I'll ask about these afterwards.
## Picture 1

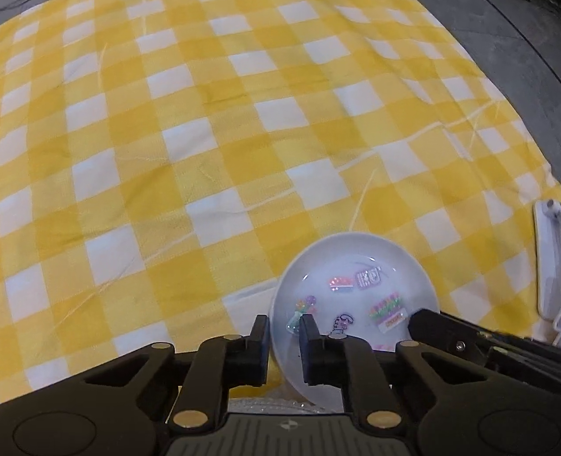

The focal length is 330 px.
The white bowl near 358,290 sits 17.6 centimeters from the camera.
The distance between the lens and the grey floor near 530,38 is 129.2 centimeters.
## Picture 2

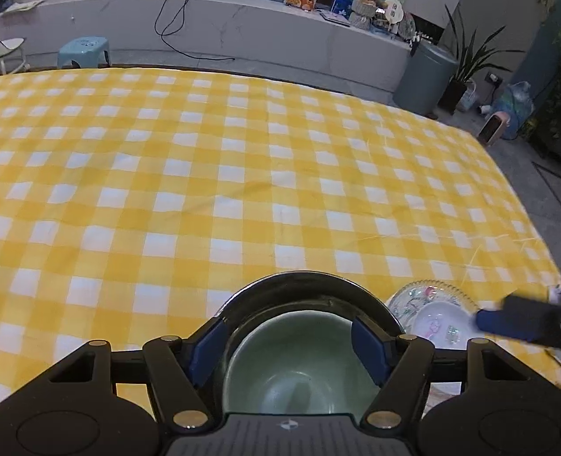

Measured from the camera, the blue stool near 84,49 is 105.8 centimeters away.
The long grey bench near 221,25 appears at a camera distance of 139.4 centimeters.
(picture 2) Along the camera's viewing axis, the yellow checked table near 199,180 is 35.9 centimeters out.
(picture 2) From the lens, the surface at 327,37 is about 149.0 centimeters away.
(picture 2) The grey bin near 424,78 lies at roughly 148.6 centimeters from the camera.
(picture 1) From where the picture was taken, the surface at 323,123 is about 21.6 centimeters away.
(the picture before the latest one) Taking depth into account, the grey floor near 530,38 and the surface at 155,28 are 214.4 centimeters apart.
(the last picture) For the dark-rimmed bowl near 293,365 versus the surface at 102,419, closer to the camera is the surface at 102,419.
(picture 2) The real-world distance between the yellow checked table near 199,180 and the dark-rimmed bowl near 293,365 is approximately 26.1 centimeters.
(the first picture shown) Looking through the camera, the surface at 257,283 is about 17.3 centimeters away.
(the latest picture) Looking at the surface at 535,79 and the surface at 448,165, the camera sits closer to the surface at 448,165.
